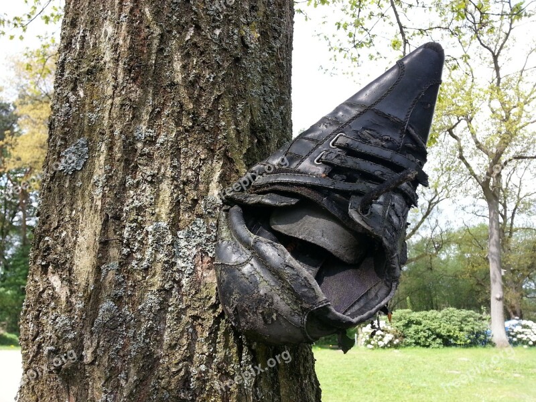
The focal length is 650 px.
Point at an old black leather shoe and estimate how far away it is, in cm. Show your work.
Position in the image: (331, 212)
Edge pixels: (248, 335), (438, 45)
Size in the image = √((438 - 248)² + (335 - 45)²) = 347 px
Physical size ≈ 25.0 cm
Distance = focal length × physical size / size in the image = 650 × 25.0 / 347 = 46.8 cm
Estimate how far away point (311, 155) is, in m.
0.475
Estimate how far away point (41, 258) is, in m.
0.512
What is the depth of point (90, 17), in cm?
54.4
